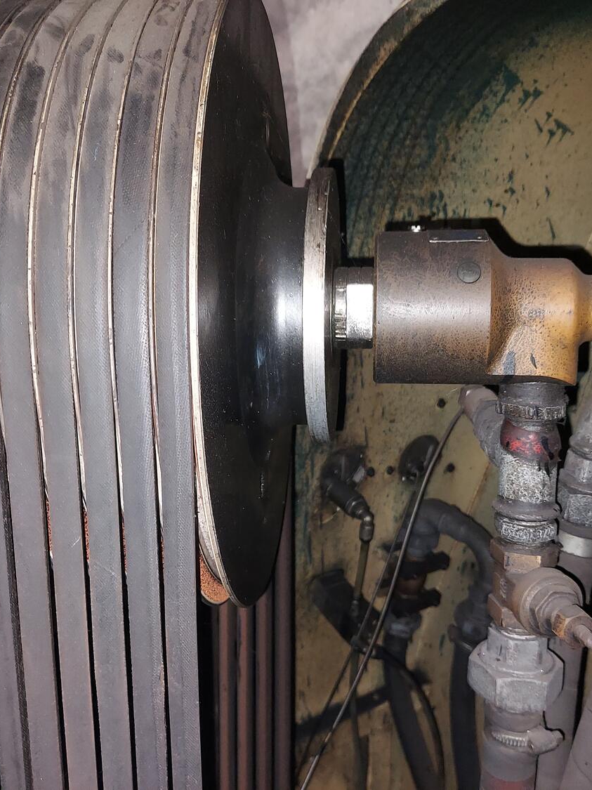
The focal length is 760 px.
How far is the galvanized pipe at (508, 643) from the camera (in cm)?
42.5
